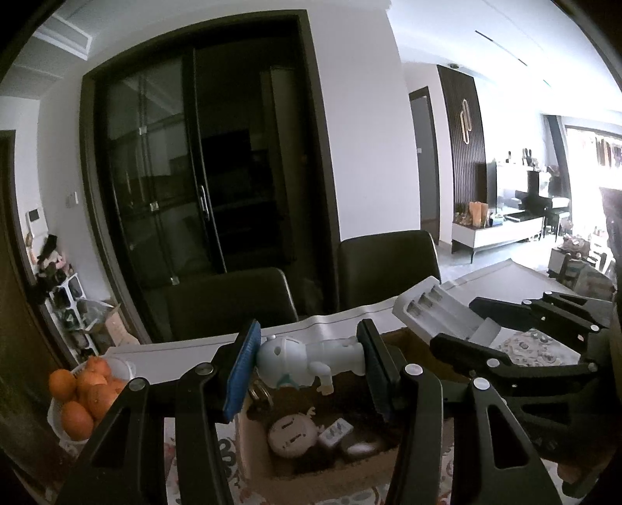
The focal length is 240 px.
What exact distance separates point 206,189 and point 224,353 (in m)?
1.373

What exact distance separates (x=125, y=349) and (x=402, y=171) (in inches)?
64.08

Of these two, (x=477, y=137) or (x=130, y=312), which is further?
(x=477, y=137)

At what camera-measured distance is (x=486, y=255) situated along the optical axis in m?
2.262

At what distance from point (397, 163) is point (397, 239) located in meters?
0.797

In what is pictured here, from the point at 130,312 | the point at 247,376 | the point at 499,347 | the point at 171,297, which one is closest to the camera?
the point at 247,376

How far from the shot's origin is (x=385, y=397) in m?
0.068

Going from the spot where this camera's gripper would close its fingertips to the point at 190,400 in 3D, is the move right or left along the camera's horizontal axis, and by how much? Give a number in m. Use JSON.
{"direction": "left", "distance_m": 0.036}

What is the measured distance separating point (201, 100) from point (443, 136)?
8.251 feet

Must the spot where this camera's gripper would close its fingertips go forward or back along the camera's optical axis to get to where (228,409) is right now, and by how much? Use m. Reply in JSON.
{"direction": "back", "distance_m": 0.067}

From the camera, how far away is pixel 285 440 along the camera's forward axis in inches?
9.74

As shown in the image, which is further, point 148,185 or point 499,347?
point 148,185

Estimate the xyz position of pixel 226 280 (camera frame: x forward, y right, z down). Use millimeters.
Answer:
(619, -220, 44)

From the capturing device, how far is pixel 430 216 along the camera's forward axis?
9.533 feet

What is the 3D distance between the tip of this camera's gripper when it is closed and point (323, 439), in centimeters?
21.1

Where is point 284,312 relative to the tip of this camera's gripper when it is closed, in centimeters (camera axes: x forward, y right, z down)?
(48.9, -6.3, 9.3)

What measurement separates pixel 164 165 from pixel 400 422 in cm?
154.5

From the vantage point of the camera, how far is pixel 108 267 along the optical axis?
115.8 centimetres

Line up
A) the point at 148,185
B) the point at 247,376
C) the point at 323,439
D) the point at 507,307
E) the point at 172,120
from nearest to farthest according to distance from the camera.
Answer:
the point at 247,376 → the point at 507,307 → the point at 323,439 → the point at 172,120 → the point at 148,185

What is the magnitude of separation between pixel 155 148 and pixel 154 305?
106.9cm

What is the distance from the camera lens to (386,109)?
1183 mm

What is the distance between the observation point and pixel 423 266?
78.0 centimetres

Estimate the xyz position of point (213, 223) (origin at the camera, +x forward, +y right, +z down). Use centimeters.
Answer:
(133.2, -56.4, -24.0)

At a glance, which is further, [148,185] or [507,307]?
[148,185]

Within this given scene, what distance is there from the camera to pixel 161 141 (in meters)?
1.090

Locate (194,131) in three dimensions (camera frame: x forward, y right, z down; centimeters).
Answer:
(111.7, -66.2, -77.0)

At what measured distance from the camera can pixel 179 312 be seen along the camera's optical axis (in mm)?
594
